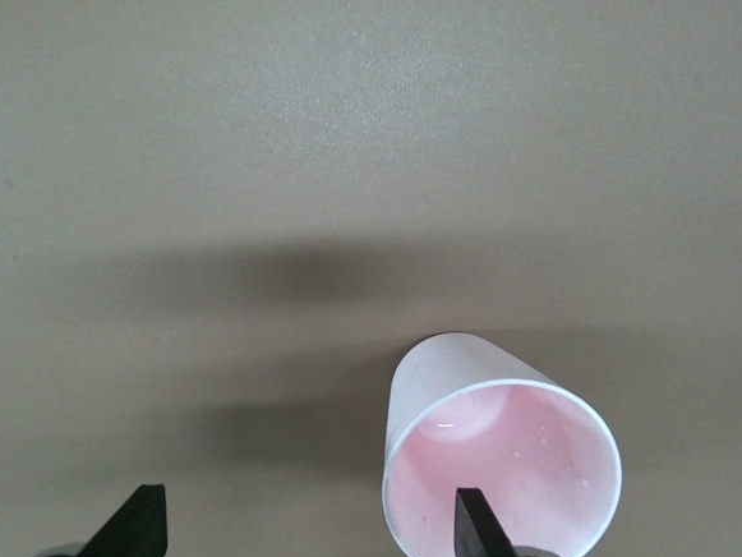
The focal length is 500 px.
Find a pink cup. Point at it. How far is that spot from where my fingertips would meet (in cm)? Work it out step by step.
Where the fingertips would meet: pixel (312, 499), depth ≈ 16.4 cm
Pink cup: pixel (477, 420), depth ≈ 23.2 cm
Forward = object depth − fingertip depth = 23.2 − 16.4 = 6.8 cm
Right of the fingertips ≈ 7.3 cm
Down from the fingertips ≈ -1.1 cm
Distance = √(forward² + right² + down²) = √(6.8² + 7.3² + (-1.1)²) = 10.0 cm
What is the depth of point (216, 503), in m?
0.244
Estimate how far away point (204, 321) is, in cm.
22.1
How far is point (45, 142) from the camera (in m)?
0.202
